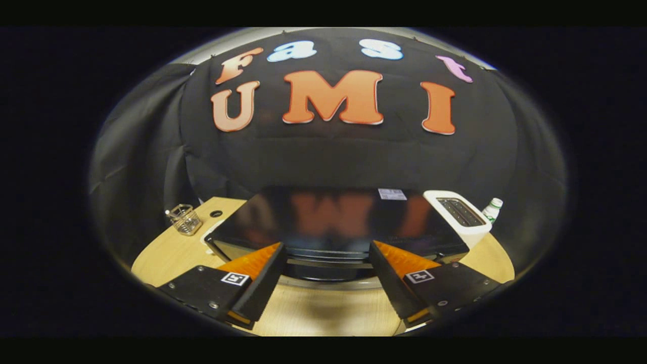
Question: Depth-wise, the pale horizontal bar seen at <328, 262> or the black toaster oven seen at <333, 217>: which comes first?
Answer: The pale horizontal bar is nearer the lens.

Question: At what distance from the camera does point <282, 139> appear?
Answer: Maybe 60.5 cm.

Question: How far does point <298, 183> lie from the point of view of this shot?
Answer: Depth: 67.8 cm.

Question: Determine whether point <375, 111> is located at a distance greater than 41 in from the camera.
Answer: no

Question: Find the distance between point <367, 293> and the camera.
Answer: 25.7 cm or so.

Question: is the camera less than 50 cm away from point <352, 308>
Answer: yes

